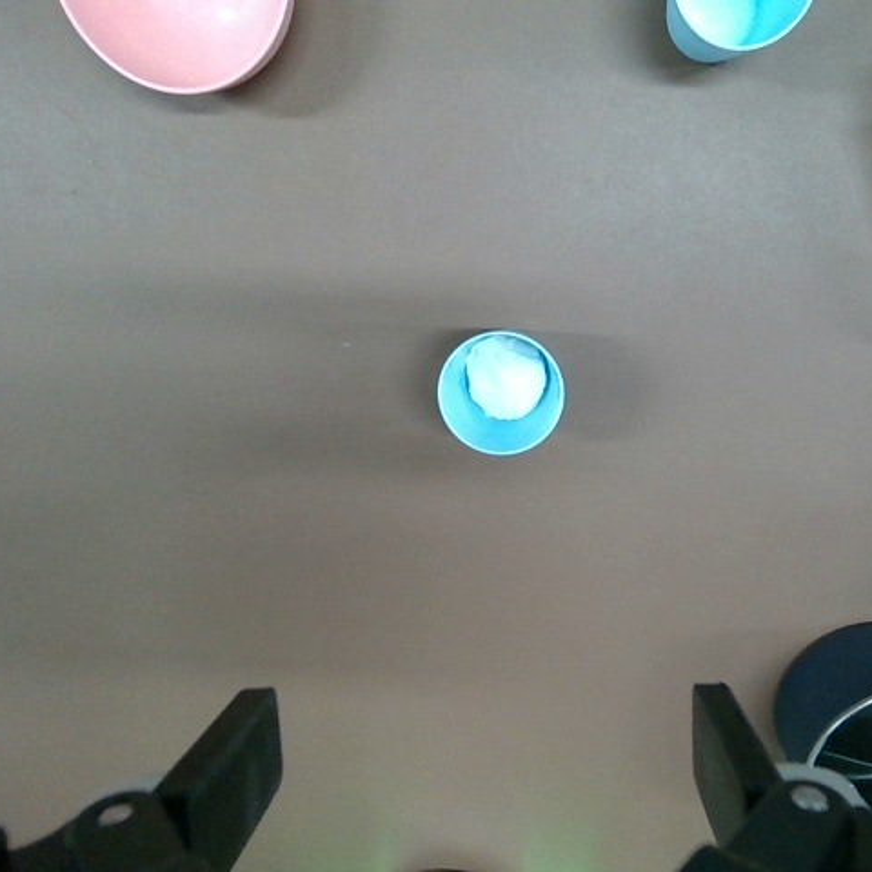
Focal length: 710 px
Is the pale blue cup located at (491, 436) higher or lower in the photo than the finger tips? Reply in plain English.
In the photo, the pale blue cup located at (491, 436) appears higher than the finger tips.

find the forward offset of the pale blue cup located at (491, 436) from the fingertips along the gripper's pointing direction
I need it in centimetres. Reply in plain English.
The pale blue cup located at (491, 436) lies ahead of the gripper tips, along the gripper axis, by 32.4 centimetres.

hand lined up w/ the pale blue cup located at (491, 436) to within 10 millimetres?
No

